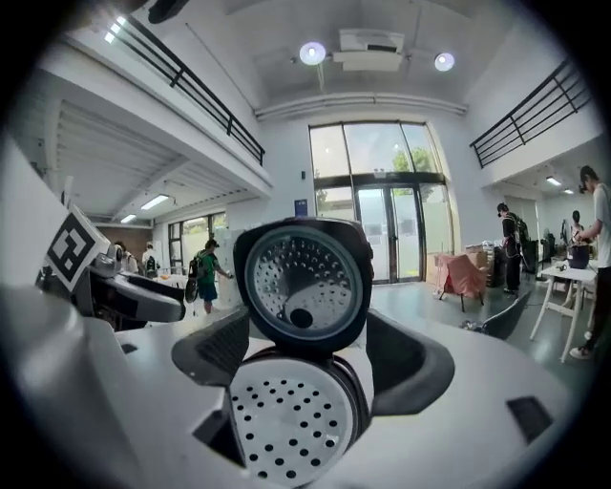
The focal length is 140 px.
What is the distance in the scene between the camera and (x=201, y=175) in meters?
2.316

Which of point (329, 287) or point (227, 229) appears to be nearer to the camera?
point (329, 287)

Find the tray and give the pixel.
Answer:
[287,420]

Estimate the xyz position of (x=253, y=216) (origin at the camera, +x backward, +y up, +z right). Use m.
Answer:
(-3.443, 0.637, -1.274)

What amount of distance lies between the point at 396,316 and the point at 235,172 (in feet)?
10.934

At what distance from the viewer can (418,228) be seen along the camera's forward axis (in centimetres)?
292.7

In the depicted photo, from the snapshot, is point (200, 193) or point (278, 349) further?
point (200, 193)

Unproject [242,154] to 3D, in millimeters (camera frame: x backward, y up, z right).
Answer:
(-2107, 1478, -1041)

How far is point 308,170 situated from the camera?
127.37 inches

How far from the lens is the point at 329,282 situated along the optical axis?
243 mm

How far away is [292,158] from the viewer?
3299 mm

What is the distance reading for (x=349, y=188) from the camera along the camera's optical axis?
127.95 inches

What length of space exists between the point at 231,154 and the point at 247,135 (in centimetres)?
123.9

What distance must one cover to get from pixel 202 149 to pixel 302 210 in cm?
223.7

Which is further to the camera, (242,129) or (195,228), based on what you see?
(195,228)

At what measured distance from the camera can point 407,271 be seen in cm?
299.2

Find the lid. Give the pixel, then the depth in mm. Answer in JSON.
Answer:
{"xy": [303, 287], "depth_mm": 263}

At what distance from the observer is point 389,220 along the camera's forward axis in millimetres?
3083

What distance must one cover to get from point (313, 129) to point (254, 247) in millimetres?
4421
